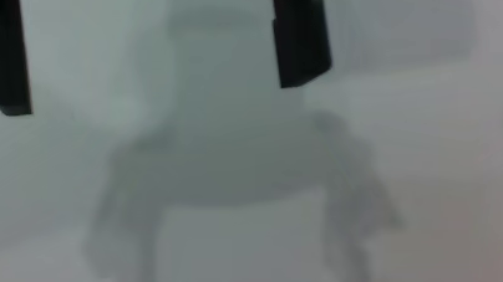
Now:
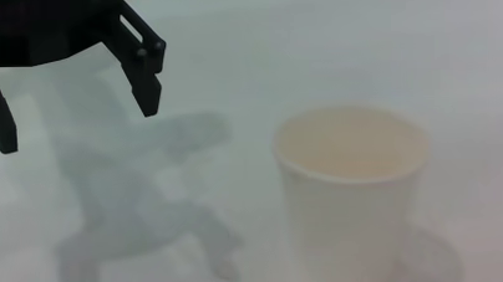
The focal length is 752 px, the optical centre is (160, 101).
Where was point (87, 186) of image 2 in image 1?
[191, 27]
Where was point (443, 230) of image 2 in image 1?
out of view
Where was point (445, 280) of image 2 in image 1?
out of view
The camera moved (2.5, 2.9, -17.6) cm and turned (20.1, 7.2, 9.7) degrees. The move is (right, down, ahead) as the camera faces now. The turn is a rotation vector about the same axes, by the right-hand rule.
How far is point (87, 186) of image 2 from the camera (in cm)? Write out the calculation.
Same point in image 1: (191, 27)
Lens distortion: small
Corrected for the turn = (191, 27) rotated by (-20.1, -7.2, -9.7) degrees = (105, 298)
Shift in y = 298 - 186 = 112 px
Pixels from centre = 298 - 101 = 197 px
Depth = (focal length * move down - pixels from centre * move ahead) / shift = (752 * 2.9 - 197 * (-17.6)) / 112 = (2180.8 - (-3467.2)) / 112 = 5648 / 112 = 50.4 cm
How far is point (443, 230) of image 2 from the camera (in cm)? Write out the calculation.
Same point in image 1: out of view, so can't triangulate
Depth by eye ≈ 44.1 cm
